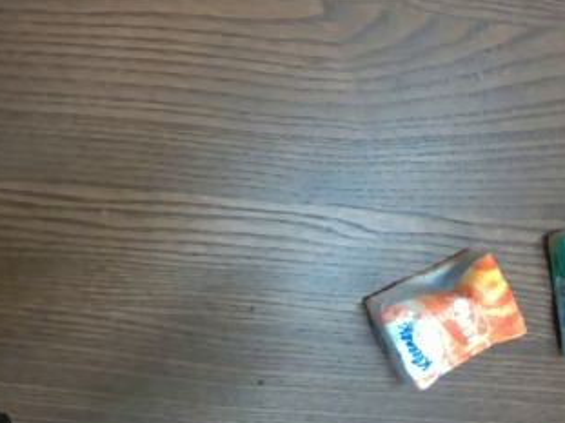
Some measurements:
depth from camera for the spot at pixel 396,340 -> 315 millimetres
At what distance from the camera does the spot at pixel 169,200 appear? -> 337 millimetres
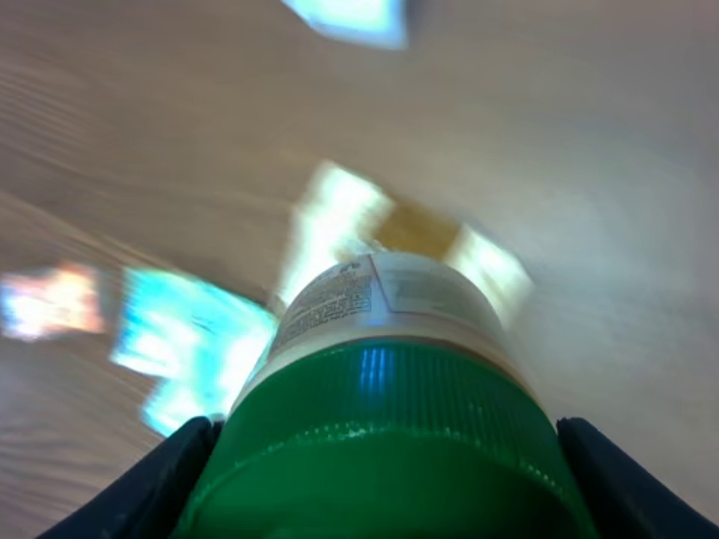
depth from camera for the spot at pixel 297,54 -> 385 millimetres
At what distance from the camera does the spot at pixel 325,183 appear? -> 367 millimetres
